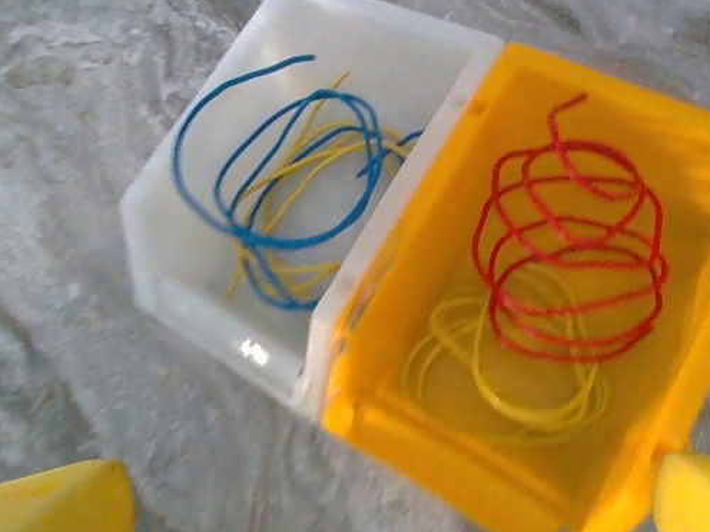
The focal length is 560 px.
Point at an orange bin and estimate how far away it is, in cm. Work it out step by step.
Position in the image: (563, 499)
Endpoints: (446, 500), (670, 99)
Span in the image = sqrt((670 - 446)^2 + (500 - 99)^2) = 459 px
Real span: about 18.0 cm
Depth = focal length * real span / span in the image = 560 * 18.0 / 459 = 22.0 cm
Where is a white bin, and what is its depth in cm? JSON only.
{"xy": [417, 65], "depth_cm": 26.0}
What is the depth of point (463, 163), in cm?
22.3
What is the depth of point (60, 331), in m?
0.334
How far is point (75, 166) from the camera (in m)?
0.371
